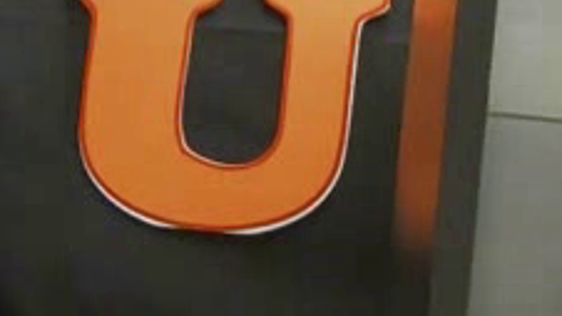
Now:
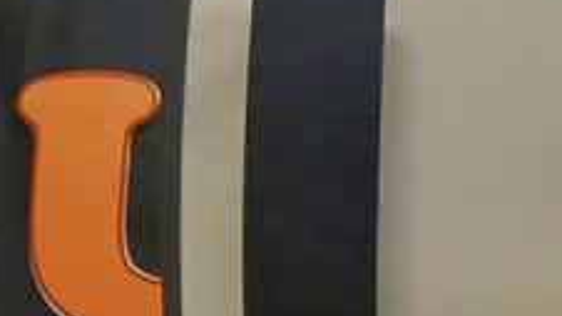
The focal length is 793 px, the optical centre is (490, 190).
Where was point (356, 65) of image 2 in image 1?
moved
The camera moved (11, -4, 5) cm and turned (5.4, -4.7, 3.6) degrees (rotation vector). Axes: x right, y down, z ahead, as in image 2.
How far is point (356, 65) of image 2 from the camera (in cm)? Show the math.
Match in image 1: it moved, so can't triangulate
Depth ~ 22.2 cm
